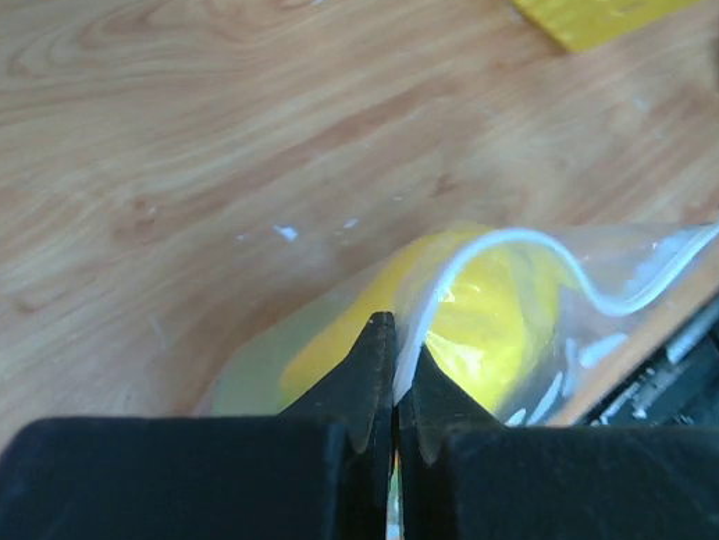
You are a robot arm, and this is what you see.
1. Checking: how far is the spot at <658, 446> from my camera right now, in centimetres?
3.3 cm
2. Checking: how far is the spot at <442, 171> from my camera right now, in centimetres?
38.0 cm
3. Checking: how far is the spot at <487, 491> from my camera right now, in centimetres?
3.2 cm
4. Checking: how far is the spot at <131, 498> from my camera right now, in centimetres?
3.3 cm
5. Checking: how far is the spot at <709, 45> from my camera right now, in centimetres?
48.9 cm
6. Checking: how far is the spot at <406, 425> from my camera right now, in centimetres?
7.7 cm
